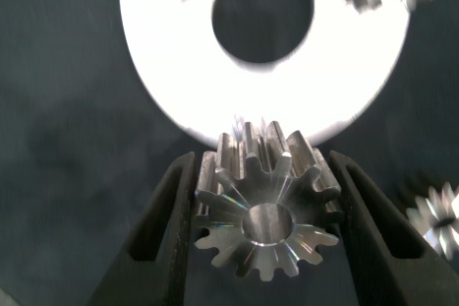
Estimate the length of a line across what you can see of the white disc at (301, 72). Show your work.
Physical size ≈ 13.1 cm
Endpoints: (138, 72), (390, 72)
Size in pixels = 390 - 138 = 252 px
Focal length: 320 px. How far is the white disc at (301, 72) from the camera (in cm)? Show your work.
Distance from the camera = focal length × physical size / size in pixels = 320 × 13.1 / 252 = 16.6 cm
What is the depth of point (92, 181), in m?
0.20
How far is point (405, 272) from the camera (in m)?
0.07
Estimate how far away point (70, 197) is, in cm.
20.2
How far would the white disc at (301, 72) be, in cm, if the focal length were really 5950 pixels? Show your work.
Distance from the camera = focal length × physical size / size in pixels = 5950 × 13.1 / 252 = 309.3 cm
